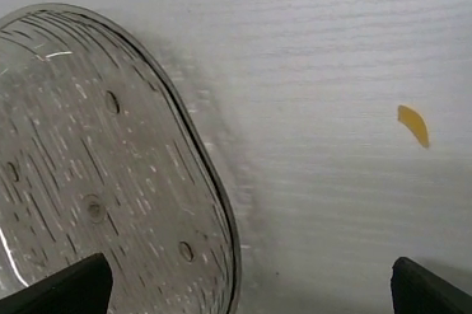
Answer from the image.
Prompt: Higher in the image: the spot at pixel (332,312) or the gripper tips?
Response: The gripper tips are higher in the image.

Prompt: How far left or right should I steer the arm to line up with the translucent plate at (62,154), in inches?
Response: Best guess: 3.1in to the left.

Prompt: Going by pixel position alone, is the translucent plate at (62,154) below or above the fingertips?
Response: In the photo, the translucent plate at (62,154) is above the fingertips.

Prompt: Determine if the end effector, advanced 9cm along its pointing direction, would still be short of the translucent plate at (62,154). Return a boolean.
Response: False

